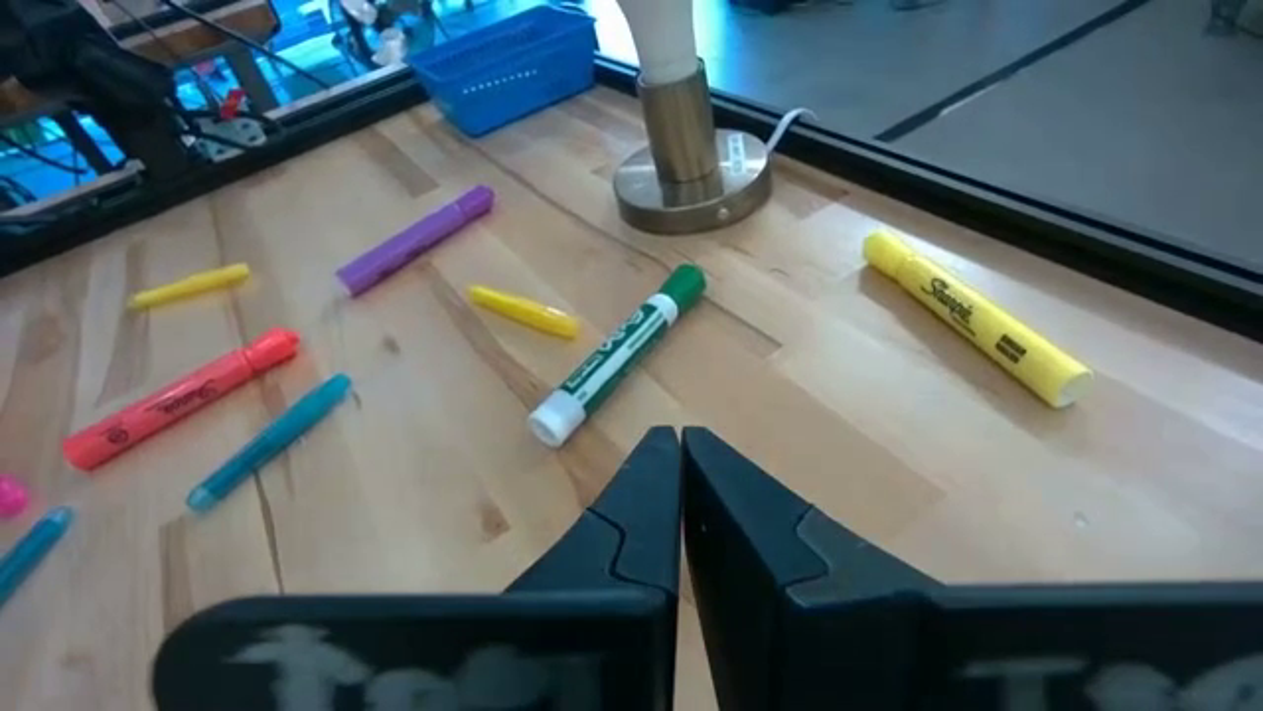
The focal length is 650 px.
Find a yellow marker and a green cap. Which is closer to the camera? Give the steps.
Yellow marker: at (1029, 356), depth: about 24.5 cm
Green cap: at (685, 283), depth: about 32.3 cm
Depths: 24.5 < 32.3
Closer to the camera: yellow marker
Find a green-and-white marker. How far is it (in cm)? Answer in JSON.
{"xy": [577, 397], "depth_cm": 27.7}
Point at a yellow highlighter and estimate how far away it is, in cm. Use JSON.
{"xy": [229, 275], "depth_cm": 44.8}
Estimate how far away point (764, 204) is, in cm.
38.8
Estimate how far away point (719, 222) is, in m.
0.375
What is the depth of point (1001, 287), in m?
0.297
